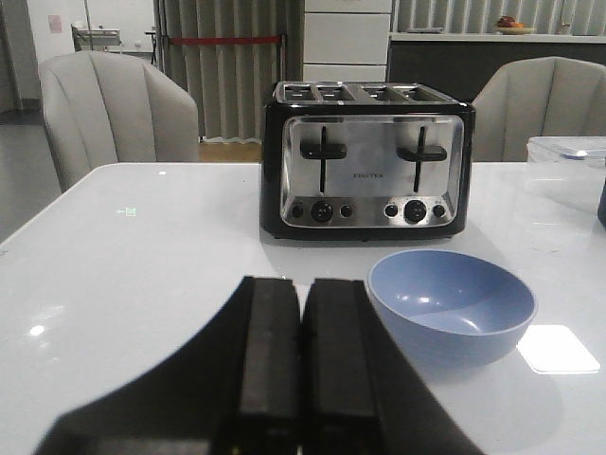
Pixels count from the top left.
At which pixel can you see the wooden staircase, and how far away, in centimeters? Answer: Not in frame
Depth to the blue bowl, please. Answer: 44.2 centimetres
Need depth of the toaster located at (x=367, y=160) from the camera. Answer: 55.2 centimetres
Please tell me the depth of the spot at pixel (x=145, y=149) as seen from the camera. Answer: 155.3 centimetres
